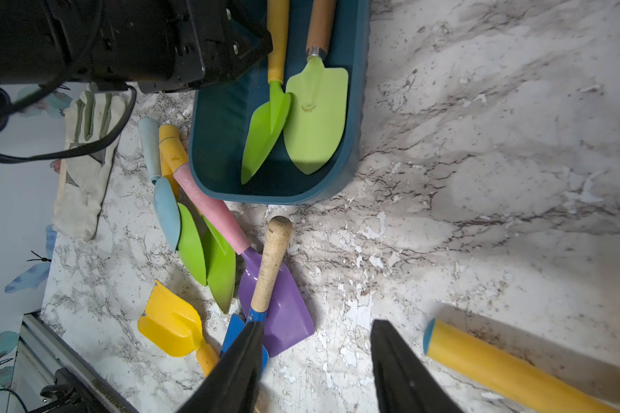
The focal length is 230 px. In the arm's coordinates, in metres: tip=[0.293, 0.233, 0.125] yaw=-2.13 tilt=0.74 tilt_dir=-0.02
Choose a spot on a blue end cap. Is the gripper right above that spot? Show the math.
Blue end cap: pixel (429, 337)
Going straight down, the gripper lands at: (369, 288)
Offset right in the picture: about 0.045 m
Offset up in the picture: about -0.023 m
Picture right, in the arm's axes = (cos(yaw), sin(yaw)) = (cos(-2.13), sin(-2.13)) = (-0.531, -0.848)
Picture up, in the arm's axes = (-sin(yaw), cos(yaw)) = (0.848, -0.531)
Move = offset right * picture right + offset up * picture up = 0.045 * (-0.531, -0.848) + (-0.023) * (0.848, -0.531) = (-0.043, -0.026) m
New position = tip + move = (0.293, 0.233) + (-0.043, -0.026) = (0.250, 0.207) m
Length of the move = sqrt((-0.043)^2 + (-0.026)^2) = 0.050 m
Lined up (within 0.02 m)? 0.050 >= 0.02, so no
